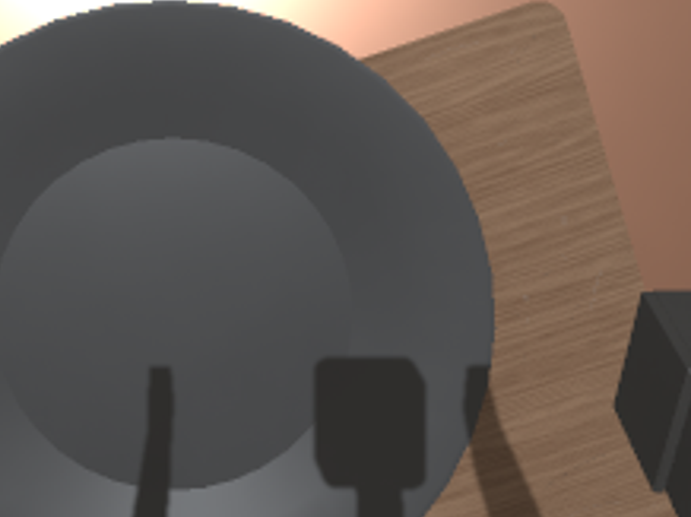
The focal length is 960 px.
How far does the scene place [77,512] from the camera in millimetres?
410

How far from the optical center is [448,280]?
404mm

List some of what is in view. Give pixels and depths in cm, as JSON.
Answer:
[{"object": "plate", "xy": [169, 318], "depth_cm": 40.5}]

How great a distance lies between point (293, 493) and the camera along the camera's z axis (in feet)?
1.38

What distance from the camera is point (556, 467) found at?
17.52 inches
